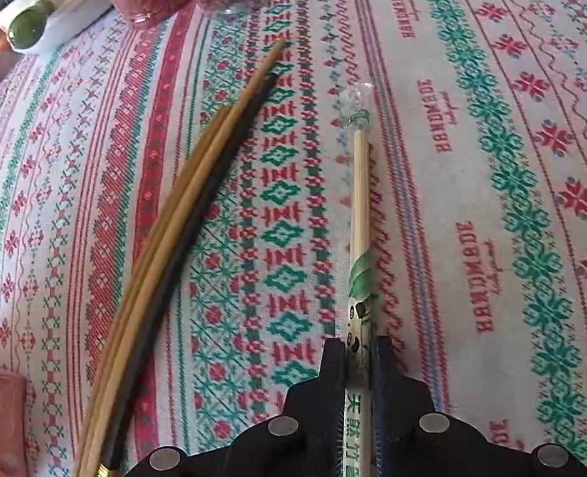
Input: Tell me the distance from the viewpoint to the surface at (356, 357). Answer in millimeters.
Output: It's roughly 118 millimeters from the lens.
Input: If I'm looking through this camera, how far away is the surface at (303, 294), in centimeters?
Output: Roughly 13.8 centimeters.
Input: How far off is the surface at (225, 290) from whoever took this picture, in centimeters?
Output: The depth is 14.8 centimeters.
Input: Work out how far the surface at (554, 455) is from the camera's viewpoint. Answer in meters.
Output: Somewhere near 0.055 meters.
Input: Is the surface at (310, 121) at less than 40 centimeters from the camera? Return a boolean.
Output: true
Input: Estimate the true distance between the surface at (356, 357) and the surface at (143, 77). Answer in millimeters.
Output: roughly 205 millimeters
